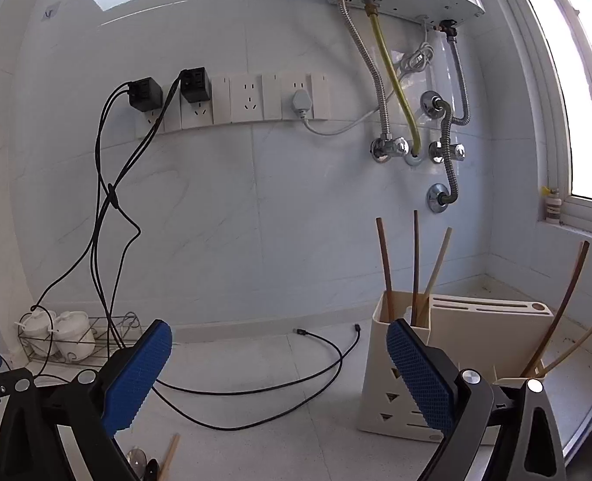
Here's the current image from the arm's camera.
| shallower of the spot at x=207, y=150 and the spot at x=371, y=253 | The spot at x=207, y=150. |
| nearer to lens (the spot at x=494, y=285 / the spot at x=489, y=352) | The spot at x=489, y=352. |
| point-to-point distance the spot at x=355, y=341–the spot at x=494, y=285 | 45 centimetres. |
